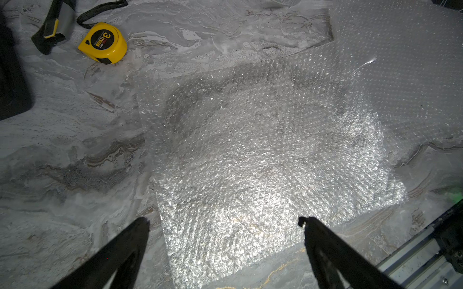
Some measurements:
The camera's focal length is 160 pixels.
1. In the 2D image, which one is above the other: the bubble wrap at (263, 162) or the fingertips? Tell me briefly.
The bubble wrap at (263, 162) appears above the fingertips in the 2D image.
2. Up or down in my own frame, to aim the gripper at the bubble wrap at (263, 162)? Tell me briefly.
You'd move down.
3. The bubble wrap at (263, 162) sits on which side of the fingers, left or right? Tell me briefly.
Going by the photo, right.
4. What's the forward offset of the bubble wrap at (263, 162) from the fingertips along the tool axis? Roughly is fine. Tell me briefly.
That'd be 169 mm.
